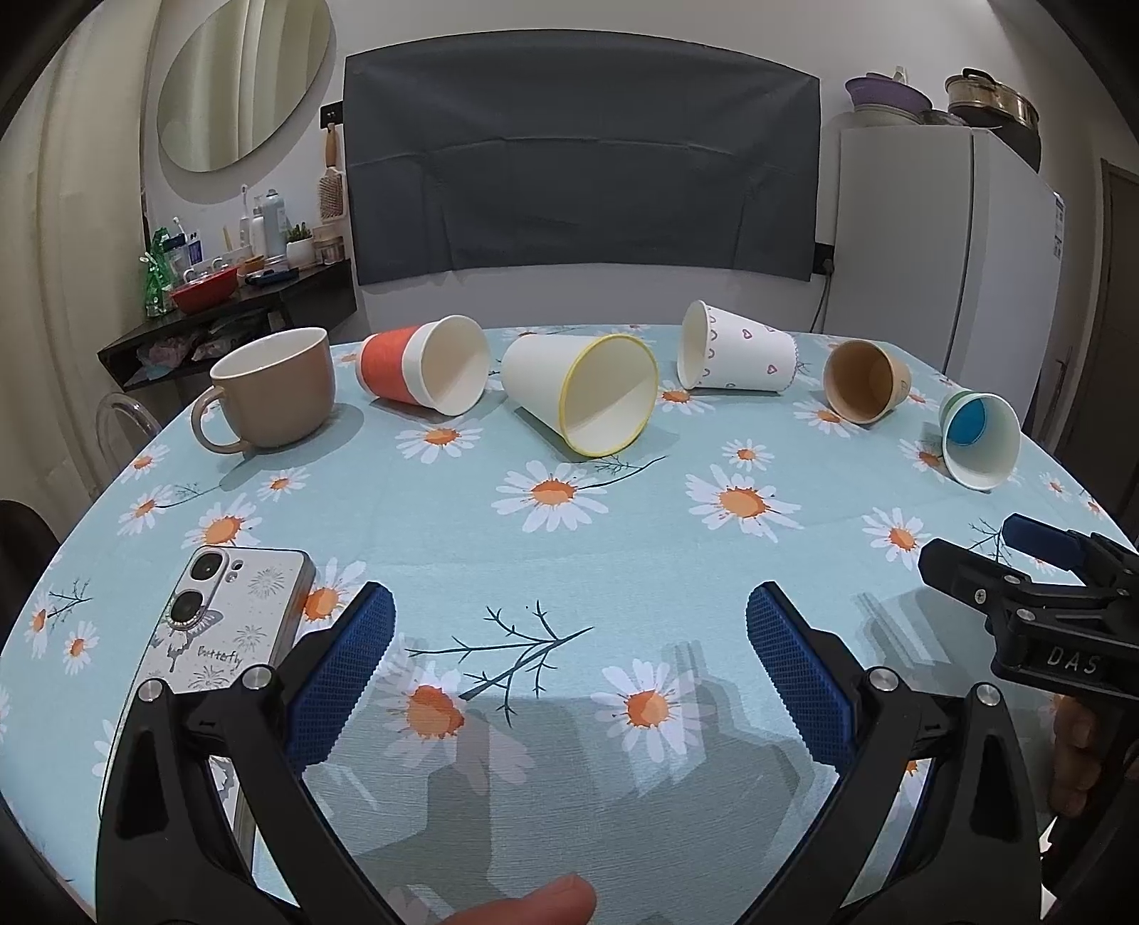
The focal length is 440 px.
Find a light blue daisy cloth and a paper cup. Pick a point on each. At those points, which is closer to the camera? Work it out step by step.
Light blue daisy cloth: pixel (571, 701), depth: about 13.5 cm
Paper cup: pixel (591, 390), depth: about 26.4 cm
Compare the depths: 13.5 < 26.4
Answer: light blue daisy cloth
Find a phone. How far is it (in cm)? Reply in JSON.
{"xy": [231, 615], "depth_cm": 13.8}
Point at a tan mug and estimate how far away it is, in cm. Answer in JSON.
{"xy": [275, 386], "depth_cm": 24.0}
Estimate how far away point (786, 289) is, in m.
0.99
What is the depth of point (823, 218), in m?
0.89
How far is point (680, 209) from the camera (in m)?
0.87
